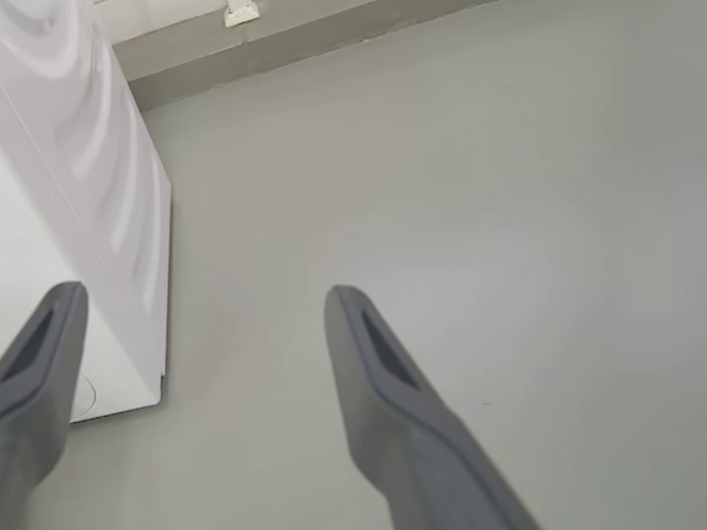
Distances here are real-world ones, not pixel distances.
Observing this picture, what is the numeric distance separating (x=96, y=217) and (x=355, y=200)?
0.373m

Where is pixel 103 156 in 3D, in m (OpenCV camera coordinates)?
(-0.263, -0.115, 0.607)

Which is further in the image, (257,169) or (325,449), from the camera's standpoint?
(257,169)

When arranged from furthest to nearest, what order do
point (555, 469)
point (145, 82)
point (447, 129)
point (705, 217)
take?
1. point (145, 82)
2. point (447, 129)
3. point (705, 217)
4. point (555, 469)

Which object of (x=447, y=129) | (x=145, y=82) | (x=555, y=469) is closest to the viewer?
(x=555, y=469)

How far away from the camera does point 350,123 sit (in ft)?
3.163

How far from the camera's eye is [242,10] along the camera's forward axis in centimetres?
114.9

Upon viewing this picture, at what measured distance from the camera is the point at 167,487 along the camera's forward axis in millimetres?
565

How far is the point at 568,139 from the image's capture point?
83.7cm

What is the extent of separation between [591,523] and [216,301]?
1.373ft

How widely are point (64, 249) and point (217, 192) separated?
453 mm

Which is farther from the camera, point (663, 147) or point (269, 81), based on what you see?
point (269, 81)

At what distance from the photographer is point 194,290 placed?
0.750 m

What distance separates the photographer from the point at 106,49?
690mm

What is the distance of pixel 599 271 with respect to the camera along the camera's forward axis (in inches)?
26.67

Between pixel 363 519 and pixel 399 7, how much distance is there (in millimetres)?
915

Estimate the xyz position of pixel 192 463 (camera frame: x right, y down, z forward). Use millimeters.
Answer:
(-153, 190, 581)

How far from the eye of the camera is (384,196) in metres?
0.818

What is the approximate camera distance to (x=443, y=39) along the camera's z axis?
1.094m

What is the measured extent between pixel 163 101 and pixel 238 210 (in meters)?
0.443

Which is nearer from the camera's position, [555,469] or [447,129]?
[555,469]

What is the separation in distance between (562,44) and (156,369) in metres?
0.786

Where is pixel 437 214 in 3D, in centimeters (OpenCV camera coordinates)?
(9.6, -6.2, 77.5)
